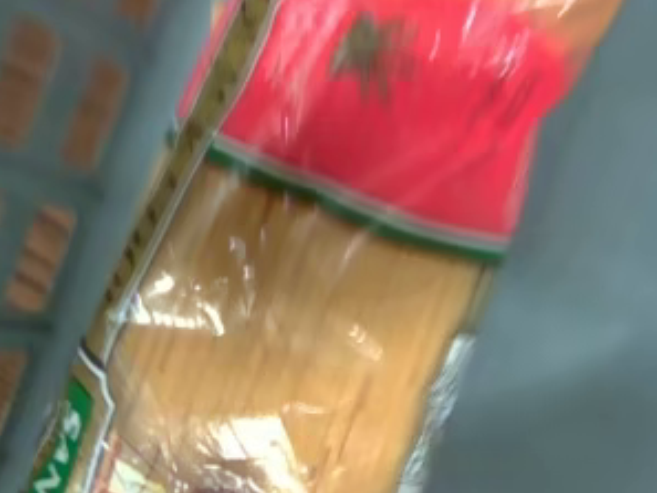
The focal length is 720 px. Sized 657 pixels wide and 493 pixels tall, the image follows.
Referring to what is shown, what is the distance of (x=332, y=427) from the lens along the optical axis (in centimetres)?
14.7

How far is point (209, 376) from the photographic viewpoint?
148mm

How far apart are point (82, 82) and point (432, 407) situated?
0.102 meters

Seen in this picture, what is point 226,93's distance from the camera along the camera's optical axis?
14.6 cm

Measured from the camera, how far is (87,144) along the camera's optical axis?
164mm

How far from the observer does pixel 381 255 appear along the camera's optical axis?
0.477 feet

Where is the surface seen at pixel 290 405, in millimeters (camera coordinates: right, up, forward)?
(-8, -33, 147)

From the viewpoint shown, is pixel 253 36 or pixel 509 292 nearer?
pixel 253 36

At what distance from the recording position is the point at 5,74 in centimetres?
13.8

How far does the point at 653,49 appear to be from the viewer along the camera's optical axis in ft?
0.512

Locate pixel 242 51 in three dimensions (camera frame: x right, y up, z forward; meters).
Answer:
(-0.017, 0.039, 0.146)

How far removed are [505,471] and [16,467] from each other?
0.120 metres

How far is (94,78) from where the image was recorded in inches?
6.22

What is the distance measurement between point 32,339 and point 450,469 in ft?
0.341

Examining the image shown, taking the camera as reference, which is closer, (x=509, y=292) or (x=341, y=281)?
(x=341, y=281)

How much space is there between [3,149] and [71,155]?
1.9 cm

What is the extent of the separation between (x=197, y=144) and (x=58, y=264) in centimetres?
5.0

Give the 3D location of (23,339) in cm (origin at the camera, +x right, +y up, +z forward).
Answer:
(-7.2, -2.2, 16.8)

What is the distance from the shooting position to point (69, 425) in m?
0.153

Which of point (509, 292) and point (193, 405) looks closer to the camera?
point (193, 405)
